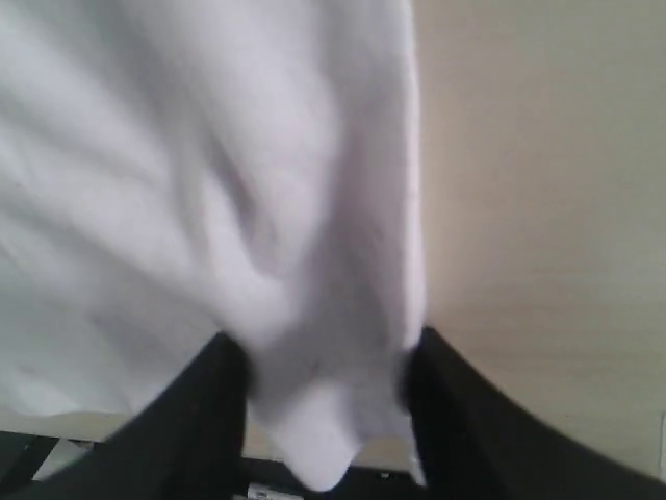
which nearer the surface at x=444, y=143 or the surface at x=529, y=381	The surface at x=444, y=143
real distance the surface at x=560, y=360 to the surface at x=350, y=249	5.3cm
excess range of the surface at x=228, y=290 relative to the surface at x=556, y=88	4.7cm
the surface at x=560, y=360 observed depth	11.2cm
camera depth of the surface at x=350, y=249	10.3cm
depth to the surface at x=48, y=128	9.9cm
